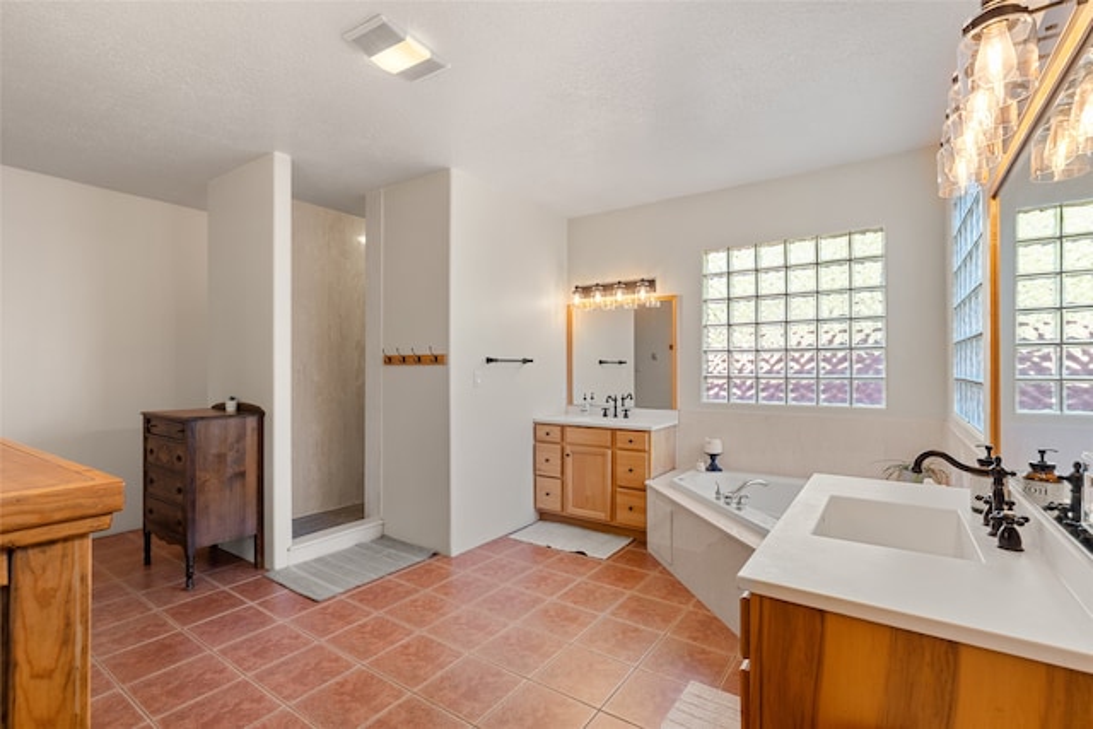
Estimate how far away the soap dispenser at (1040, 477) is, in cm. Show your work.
Edge pixels: (1043, 448), (1043, 507)
Actual span ≈ 14.6 cm
Span in the image = 507 - 448 = 59 px
Focal length ≈ 530 px
Depth = focal length × actual span / span in the image = 530 × 14.6 / 59 = 131.2 cm
